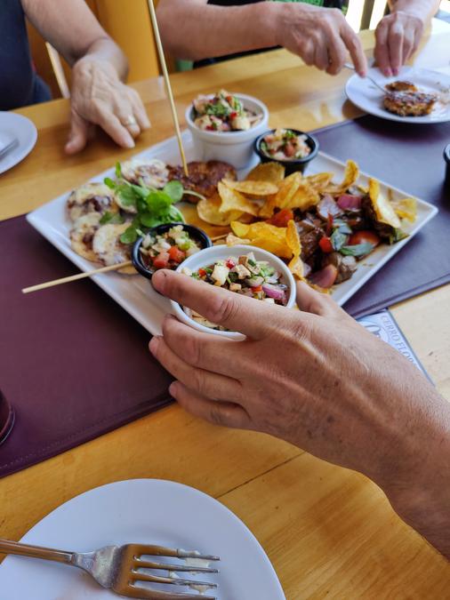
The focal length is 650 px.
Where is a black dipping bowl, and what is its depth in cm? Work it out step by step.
Location: (159, 232)
Opposite edges: (132, 260), (202, 229)
Apparent size = sqrt((202 - 132)^2 + (260 - 229)^2) = 77 px
Actual size ≈ 6.2 cm
Depth = focal length * actual size / apparent size = 650 * 6.2 / 77 = 52.3 cm
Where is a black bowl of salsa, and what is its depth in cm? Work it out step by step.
Location: (167, 247)
Opposite edges: (132, 261), (204, 232)
Apparent size = sqrt((204 - 132)^2 + (261 - 232)^2) = 78 px
Actual size ≈ 6.1 cm
Depth = focal length * actual size / apparent size = 650 * 6.1 / 78 = 50.8 cm
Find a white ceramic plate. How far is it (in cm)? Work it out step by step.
Location: (144, 292)
Opposite edges: (30, 281), (436, 210)
Apparent size = sqrt((436 - 30)^2 + (281 - 210)^2) = 412 px
Actual size ≈ 33.8 cm
Depth = focal length * actual size / apparent size = 650 * 33.8 / 412 = 53.3 cm
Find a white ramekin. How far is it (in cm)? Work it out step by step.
Location: (224, 255)
Opposite edges: (171, 300), (283, 262)
Apparent size = sqrt((283 - 171)^2 + (300 - 262)^2) = 118 px
Actual size ≈ 9.0 cm
Depth = focal length * actual size / apparent size = 650 * 9.0 / 118 = 49.6 cm
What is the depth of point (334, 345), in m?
0.379
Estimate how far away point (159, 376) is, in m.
0.464
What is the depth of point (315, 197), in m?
0.565
